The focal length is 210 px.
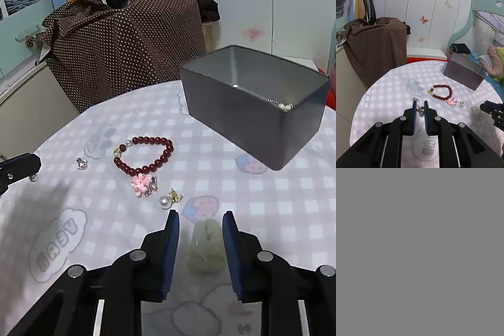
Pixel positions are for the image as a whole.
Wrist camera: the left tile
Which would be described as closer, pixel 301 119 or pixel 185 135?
pixel 301 119

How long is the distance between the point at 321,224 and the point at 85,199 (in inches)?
9.06

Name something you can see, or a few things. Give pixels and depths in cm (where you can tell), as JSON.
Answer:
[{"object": "small silver earring", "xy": [81, 163], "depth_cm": 25.4}, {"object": "pink charm", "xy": [140, 184], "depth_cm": 20.1}, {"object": "pale green jade pendant", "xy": [205, 246], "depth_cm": 15.0}, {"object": "grey metal box", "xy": [254, 101], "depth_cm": 14.8}, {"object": "red bead bracelet", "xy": [143, 155]}]

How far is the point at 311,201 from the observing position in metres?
0.15

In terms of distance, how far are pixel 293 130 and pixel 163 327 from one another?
7.20 inches

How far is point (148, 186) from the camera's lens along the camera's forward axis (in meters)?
0.20

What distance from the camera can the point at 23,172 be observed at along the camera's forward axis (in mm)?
160

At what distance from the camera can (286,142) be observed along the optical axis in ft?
0.49

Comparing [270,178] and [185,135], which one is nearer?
[270,178]

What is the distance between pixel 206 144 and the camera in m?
0.22

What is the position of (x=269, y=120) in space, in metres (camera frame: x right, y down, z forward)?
(0.078, -0.037, 0.146)

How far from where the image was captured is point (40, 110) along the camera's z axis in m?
0.73

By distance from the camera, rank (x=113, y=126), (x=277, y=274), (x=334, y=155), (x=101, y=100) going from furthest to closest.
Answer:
1. (x=101, y=100)
2. (x=113, y=126)
3. (x=334, y=155)
4. (x=277, y=274)

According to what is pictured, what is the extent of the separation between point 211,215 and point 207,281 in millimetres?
56

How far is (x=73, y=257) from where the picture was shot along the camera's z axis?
0.568 ft

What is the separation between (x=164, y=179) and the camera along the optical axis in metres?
0.21

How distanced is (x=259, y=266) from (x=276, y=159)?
0.12 metres

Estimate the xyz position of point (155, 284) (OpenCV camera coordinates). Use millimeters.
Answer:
(-6, 42, 67)
